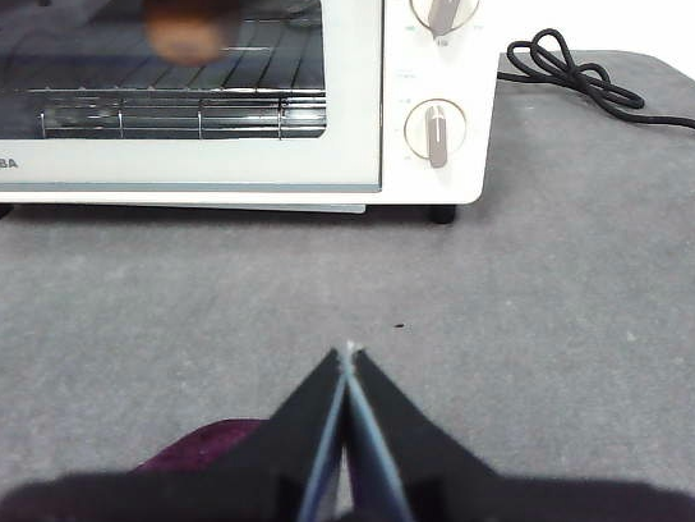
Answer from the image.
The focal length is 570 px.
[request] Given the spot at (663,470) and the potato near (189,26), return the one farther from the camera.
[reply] the potato near (189,26)
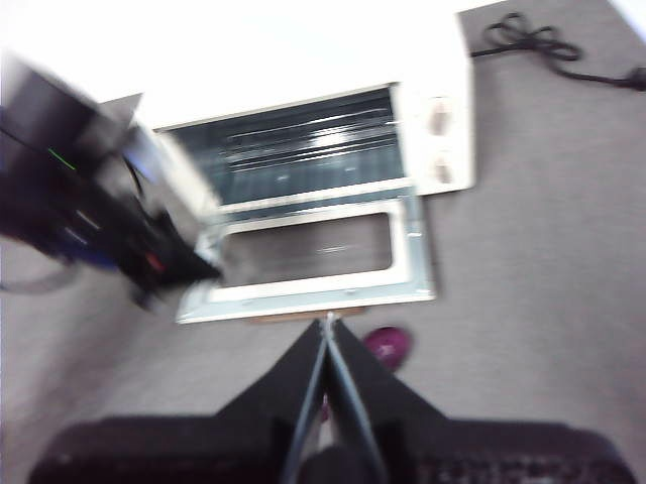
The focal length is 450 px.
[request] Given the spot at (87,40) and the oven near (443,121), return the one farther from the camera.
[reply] the spot at (87,40)
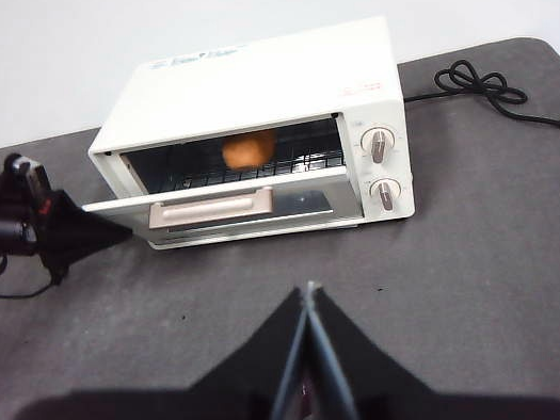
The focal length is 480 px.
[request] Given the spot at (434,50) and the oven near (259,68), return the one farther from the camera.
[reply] the spot at (434,50)
